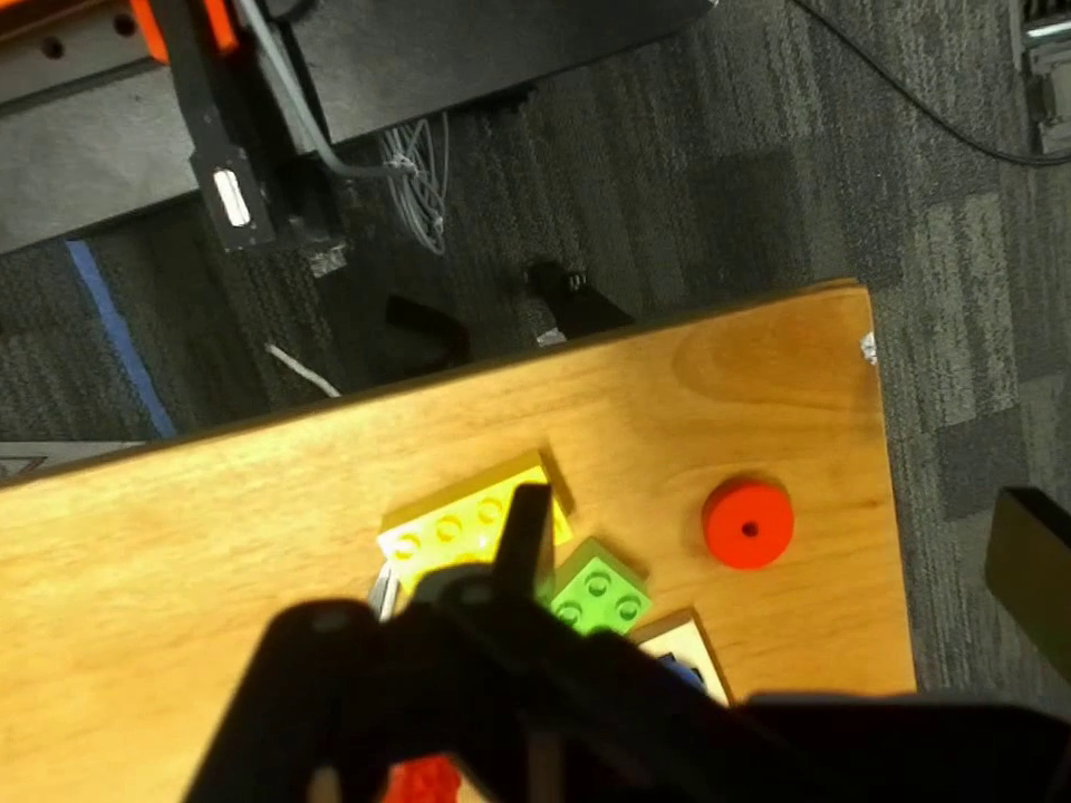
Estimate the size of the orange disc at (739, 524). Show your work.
True span ≈ 3.7 cm
Endpoints: (703, 524), (793, 524)
Apparent span = 793 − 703 = 90 px
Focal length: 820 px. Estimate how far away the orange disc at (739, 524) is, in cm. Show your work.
Distance = focal length × true span ÷ apparent span = 820 × 3.7 ÷ 90 = 33.7 cm
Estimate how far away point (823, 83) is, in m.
1.166
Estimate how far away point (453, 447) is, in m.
0.304
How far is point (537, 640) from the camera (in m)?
0.102
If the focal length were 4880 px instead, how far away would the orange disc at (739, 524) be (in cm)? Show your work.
Distance = focal length × true span ÷ apparent span = 4880 × 3.7 ÷ 90 = 200.6 cm
